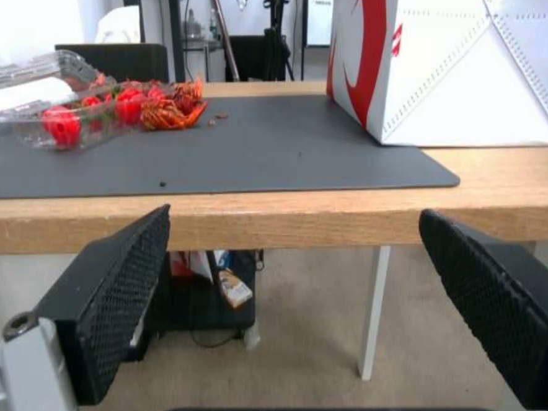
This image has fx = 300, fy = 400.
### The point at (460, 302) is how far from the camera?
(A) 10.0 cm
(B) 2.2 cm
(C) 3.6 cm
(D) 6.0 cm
(A) 10.0 cm

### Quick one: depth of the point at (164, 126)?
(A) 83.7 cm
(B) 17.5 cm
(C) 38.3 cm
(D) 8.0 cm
(C) 38.3 cm

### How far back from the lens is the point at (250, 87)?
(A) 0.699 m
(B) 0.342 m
(A) 0.699 m

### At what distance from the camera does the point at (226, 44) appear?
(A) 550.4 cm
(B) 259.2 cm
(B) 259.2 cm

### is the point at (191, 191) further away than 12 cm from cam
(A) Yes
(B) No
(A) Yes

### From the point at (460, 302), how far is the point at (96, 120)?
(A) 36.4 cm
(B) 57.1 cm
(A) 36.4 cm

